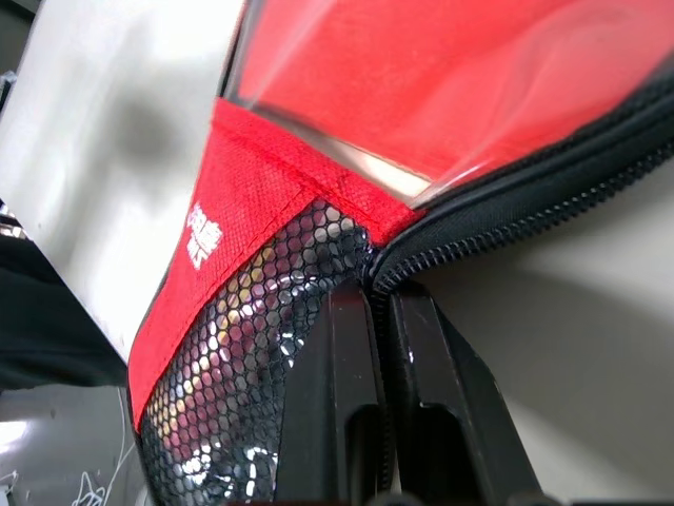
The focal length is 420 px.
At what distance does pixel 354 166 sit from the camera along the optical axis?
0.378 feet

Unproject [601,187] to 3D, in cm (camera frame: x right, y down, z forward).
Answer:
(4.5, -1.1, 6.8)

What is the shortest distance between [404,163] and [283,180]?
31 mm

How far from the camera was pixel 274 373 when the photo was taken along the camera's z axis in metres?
0.11

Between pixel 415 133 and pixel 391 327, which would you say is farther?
pixel 415 133

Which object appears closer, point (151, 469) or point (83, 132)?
point (151, 469)

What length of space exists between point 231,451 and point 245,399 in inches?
0.62

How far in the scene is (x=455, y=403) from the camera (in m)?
0.06

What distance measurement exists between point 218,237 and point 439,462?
8.5 cm

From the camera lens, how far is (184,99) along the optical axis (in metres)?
0.24

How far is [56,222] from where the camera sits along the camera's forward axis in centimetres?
32.9

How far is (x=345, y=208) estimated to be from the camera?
96 mm

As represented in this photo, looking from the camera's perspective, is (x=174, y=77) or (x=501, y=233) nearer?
(x=501, y=233)

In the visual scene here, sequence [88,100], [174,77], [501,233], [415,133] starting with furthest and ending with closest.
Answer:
[88,100] > [174,77] > [415,133] > [501,233]

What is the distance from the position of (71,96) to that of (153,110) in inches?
7.12

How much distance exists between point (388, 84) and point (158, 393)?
0.386 feet

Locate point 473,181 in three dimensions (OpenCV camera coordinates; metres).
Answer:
(0.027, -0.013, 0.078)

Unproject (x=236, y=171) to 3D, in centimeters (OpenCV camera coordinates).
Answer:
(-2.8, -2.4, 12.2)

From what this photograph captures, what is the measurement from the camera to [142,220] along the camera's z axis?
241mm

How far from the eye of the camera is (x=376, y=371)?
0.217 ft

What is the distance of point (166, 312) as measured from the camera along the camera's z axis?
14.1 cm

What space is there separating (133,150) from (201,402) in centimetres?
20.3

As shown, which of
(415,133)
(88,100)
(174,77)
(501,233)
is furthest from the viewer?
(88,100)
